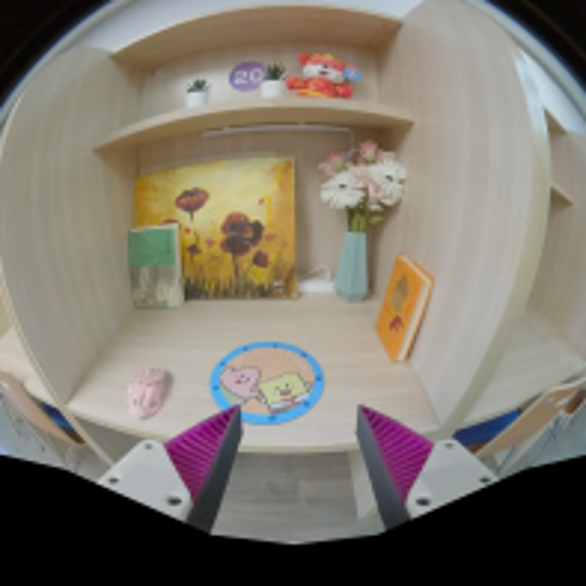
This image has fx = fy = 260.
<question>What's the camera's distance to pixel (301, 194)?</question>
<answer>about 28.4 in</answer>
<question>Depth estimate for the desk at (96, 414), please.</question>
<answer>about 13.8 in</answer>
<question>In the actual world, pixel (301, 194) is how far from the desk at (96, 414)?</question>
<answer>about 29.8 in</answer>
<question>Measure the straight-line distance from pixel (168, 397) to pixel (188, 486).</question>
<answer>about 16.6 in</answer>
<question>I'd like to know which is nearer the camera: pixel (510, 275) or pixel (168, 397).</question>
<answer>pixel (510, 275)</answer>
